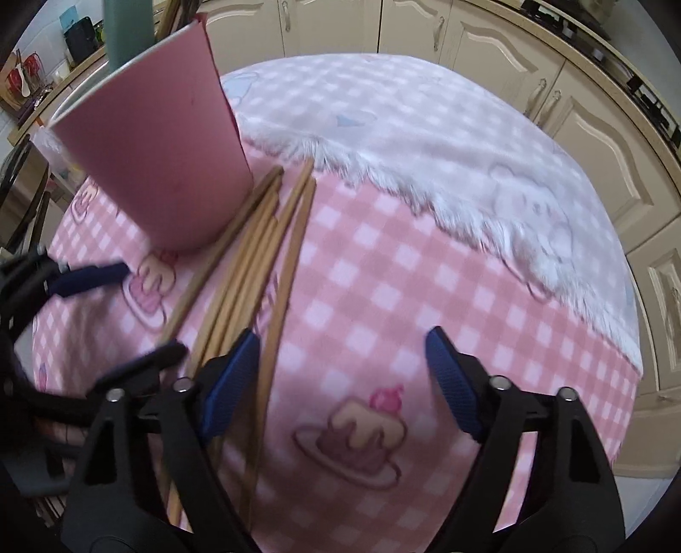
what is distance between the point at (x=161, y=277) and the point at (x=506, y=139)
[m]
0.276 meters.

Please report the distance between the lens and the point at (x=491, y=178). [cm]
15.4 centimeters.

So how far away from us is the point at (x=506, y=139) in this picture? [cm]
17.4 centimeters.

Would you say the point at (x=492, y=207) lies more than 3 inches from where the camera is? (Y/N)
Y.

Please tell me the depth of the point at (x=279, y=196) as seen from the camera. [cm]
15.0 centimeters.

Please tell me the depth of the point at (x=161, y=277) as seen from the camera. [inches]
5.1 inches.

